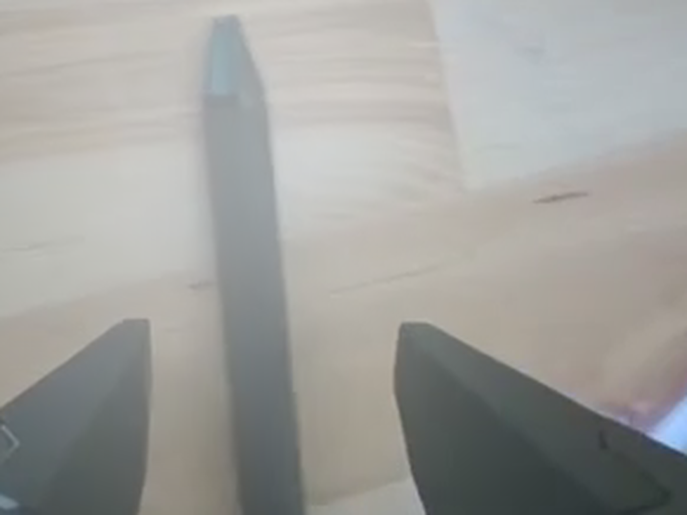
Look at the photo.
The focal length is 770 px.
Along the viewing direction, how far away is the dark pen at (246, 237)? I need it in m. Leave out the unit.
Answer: 0.113
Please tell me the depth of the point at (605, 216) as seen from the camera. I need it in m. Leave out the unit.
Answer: 0.135
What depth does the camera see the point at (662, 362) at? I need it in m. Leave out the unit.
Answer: 0.143
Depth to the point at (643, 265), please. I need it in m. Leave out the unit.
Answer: 0.139
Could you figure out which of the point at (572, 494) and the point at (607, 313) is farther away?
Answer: point at (607, 313)
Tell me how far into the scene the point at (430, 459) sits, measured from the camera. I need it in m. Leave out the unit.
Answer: 0.097
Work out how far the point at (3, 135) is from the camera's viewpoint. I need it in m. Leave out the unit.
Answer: 0.102
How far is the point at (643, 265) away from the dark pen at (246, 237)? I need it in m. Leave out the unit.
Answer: 0.069
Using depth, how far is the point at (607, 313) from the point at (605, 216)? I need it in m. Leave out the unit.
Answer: 0.016
